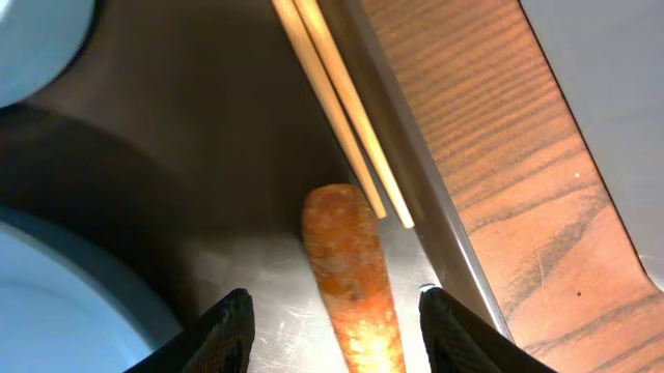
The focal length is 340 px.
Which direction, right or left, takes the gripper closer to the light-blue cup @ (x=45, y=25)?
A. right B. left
B
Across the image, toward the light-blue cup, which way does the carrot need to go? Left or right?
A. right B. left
B
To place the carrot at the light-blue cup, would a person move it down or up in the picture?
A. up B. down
A
